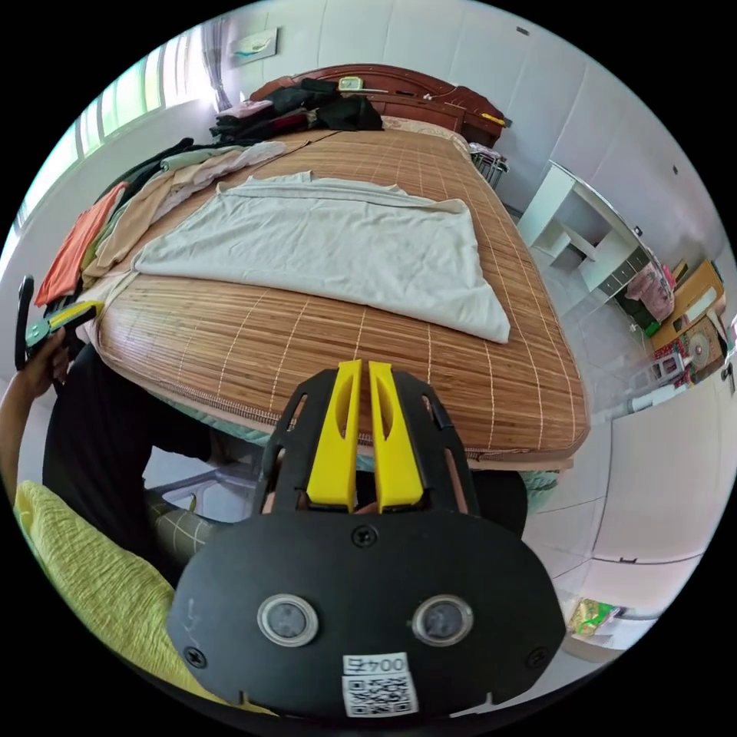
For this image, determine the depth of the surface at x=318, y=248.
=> 26.7 cm
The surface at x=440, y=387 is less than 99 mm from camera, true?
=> no
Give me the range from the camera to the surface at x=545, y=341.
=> 24.3 cm
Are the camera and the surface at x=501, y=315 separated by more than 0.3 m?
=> no
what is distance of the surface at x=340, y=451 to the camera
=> 7.2 cm
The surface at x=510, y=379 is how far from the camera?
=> 19.8 cm
